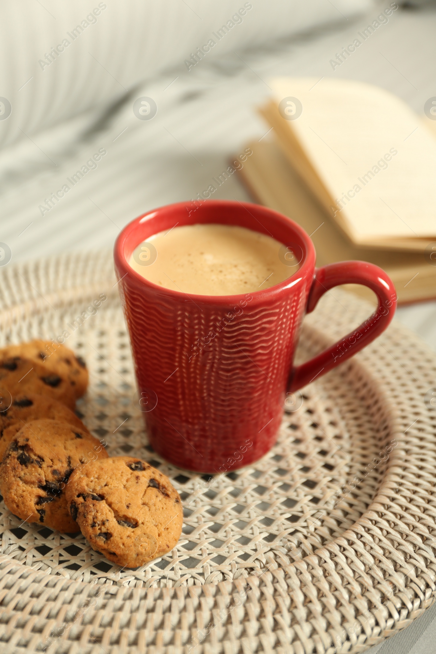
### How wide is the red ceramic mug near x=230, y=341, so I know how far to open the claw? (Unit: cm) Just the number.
11.3

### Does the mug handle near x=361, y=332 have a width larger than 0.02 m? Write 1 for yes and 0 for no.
1

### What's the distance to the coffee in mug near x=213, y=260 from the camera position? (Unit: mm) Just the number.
380

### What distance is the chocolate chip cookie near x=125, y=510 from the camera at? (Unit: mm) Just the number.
331

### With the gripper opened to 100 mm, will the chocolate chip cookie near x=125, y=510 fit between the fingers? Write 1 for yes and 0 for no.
1

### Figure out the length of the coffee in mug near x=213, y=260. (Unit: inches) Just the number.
3.0

